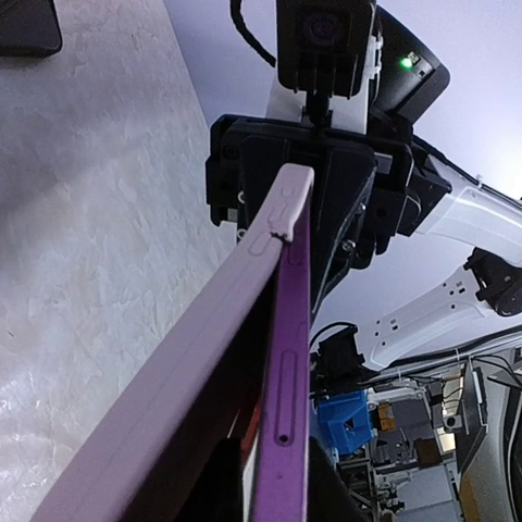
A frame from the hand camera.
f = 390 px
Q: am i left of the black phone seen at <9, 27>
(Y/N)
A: N
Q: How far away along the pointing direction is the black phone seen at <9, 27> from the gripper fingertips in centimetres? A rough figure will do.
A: 13 cm
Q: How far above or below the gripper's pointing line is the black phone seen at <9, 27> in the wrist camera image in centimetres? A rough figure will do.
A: up: 14 cm
